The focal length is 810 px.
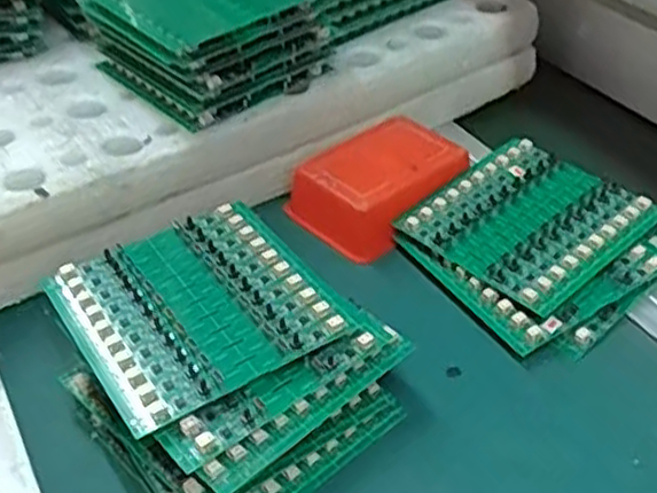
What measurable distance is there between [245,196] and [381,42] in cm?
18.6

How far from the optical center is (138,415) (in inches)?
16.07

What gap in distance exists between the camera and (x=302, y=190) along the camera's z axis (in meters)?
0.616

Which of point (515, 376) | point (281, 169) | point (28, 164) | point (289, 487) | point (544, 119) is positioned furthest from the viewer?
point (544, 119)

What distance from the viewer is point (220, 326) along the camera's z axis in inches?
17.88

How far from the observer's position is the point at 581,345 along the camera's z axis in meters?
0.515

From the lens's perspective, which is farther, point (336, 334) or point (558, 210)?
point (558, 210)

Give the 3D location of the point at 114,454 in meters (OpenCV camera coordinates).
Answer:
(-0.122, 0.118, 0.464)

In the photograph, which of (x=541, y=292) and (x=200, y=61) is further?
(x=200, y=61)

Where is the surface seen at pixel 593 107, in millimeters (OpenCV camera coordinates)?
(254, -133, 777)

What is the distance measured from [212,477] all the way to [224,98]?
31.2cm

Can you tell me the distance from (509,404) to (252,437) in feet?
0.542

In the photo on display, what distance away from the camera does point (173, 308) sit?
46.4 cm

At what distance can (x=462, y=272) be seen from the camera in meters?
0.557

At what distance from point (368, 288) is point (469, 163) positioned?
13.3 centimetres

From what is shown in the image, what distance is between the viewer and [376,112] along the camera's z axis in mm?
677

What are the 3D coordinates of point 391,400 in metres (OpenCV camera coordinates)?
(0.037, 0.091, 0.480)

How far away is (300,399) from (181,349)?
0.070 metres

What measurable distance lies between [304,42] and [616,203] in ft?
0.878

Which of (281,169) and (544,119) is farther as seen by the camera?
(544,119)

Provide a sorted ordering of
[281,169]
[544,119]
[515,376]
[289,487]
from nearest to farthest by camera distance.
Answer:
1. [289,487]
2. [515,376]
3. [281,169]
4. [544,119]

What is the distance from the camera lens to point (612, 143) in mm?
746

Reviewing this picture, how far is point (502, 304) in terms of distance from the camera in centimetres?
52.9
